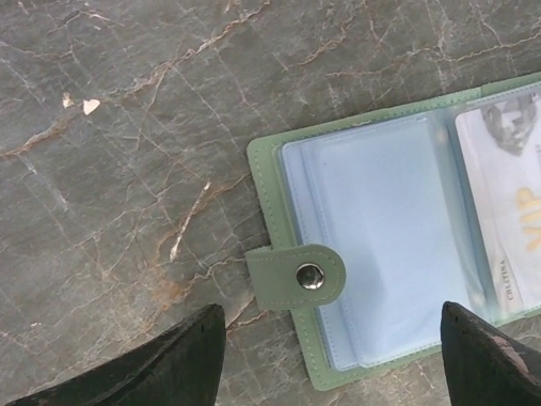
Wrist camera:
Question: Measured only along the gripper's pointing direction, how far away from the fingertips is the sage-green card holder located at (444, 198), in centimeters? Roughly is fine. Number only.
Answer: 6

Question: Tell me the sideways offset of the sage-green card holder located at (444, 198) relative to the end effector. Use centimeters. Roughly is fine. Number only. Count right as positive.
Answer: 5

